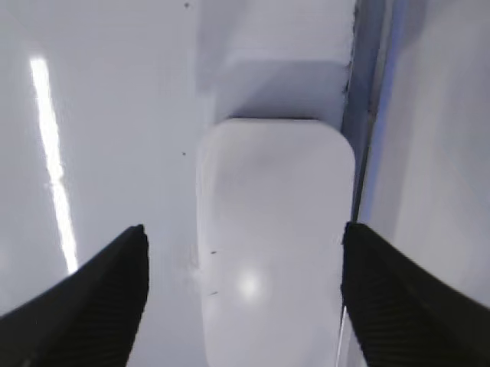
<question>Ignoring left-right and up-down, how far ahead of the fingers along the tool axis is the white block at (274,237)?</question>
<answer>1.4 in</answer>
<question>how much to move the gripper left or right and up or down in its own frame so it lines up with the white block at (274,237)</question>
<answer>right 0.6 in; down 0.8 in</answer>
